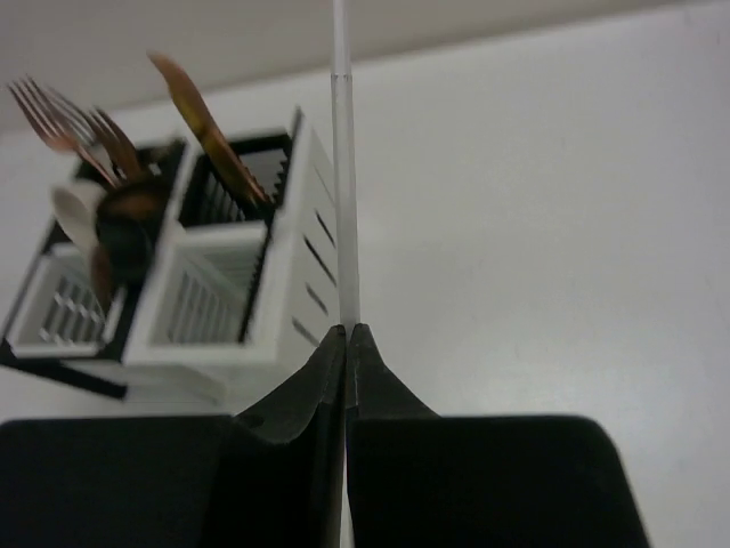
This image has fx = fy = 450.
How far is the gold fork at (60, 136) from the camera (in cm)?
36.8
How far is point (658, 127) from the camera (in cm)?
42.3
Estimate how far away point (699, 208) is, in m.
0.378
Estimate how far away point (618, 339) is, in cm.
34.5
